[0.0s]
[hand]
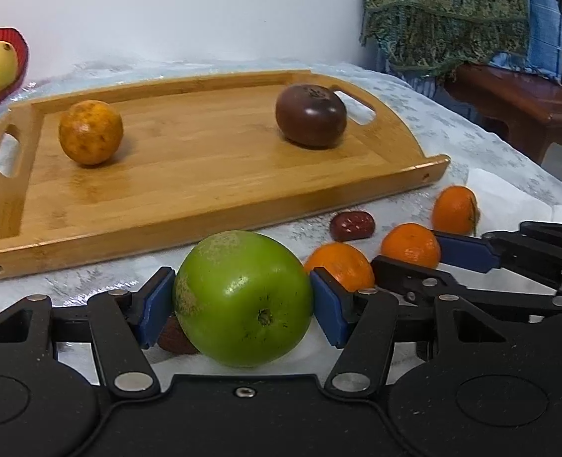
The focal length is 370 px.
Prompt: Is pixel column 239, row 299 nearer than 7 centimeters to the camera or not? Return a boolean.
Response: false

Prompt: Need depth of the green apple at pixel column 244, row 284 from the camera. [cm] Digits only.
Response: 12

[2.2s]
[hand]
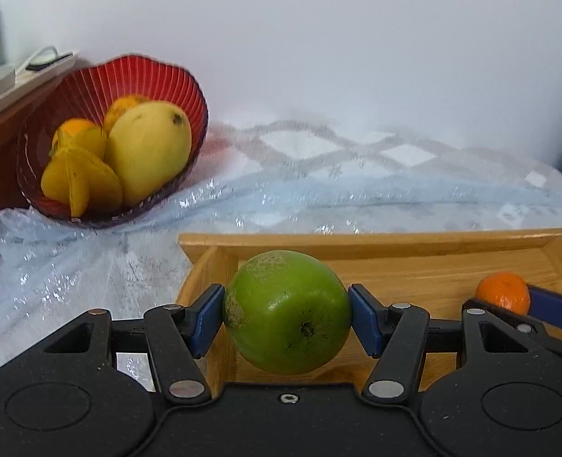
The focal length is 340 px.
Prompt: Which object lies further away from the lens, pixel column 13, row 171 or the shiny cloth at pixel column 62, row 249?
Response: pixel column 13, row 171

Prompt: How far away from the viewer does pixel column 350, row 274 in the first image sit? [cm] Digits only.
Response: 19

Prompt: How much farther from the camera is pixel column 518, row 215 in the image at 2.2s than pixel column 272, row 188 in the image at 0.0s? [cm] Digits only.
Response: 10

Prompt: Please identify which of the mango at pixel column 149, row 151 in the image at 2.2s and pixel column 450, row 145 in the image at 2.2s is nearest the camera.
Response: mango at pixel column 149, row 151 in the image at 2.2s

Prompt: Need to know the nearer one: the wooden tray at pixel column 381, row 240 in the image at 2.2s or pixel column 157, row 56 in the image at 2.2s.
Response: wooden tray at pixel column 381, row 240 in the image at 2.2s

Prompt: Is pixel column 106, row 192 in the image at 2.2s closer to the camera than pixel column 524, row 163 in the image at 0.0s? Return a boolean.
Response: true

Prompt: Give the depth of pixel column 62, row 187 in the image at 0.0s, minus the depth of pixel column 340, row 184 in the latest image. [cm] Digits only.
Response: -9

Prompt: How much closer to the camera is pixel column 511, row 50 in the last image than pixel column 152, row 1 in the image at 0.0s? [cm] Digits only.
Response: 15

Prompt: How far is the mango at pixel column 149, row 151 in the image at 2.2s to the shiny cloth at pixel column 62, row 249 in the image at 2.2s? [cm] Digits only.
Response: 11

